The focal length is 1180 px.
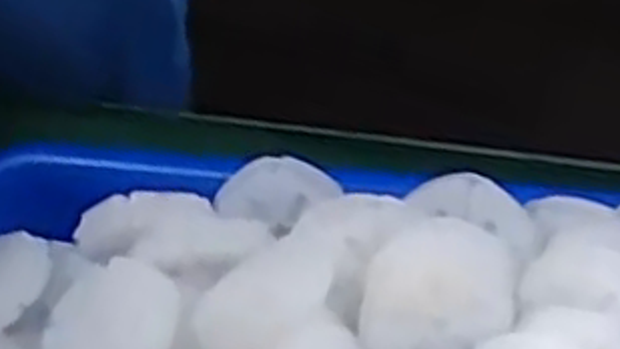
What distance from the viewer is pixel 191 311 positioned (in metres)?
0.297

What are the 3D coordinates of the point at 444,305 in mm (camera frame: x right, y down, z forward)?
(33, 33, 293)

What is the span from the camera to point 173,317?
0.965 ft

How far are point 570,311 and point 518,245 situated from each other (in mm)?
25

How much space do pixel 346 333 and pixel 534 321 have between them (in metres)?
0.046

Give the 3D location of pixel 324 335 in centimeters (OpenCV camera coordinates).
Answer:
(0.3, 4.0, 29.2)

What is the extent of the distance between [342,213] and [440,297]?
3.3cm

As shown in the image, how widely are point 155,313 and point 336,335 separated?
0.149ft

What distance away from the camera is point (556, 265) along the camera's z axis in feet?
0.972

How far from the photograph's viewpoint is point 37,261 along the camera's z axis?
316mm

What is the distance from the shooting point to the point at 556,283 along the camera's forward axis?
0.964 ft

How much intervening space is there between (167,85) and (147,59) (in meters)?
0.014

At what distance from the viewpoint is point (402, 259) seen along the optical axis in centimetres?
29.7

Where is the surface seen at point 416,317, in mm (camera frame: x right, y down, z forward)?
(26, 35, 292)

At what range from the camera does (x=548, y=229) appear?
0.303 m

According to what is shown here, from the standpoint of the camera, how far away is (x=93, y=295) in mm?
307

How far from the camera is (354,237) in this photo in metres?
0.301
